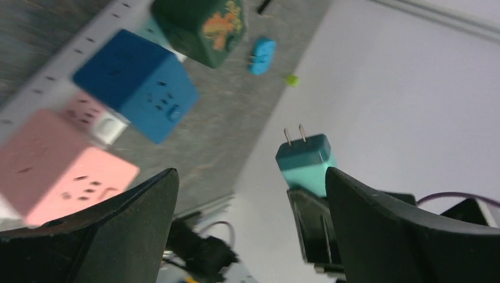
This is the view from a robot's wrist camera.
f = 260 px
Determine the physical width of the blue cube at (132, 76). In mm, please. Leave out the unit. 56
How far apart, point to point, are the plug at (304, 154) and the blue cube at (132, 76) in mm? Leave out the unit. 135
